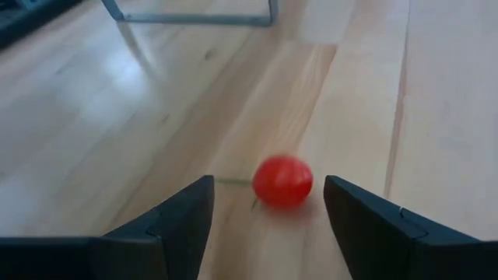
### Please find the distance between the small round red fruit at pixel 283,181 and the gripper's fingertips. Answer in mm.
About 6 millimeters.

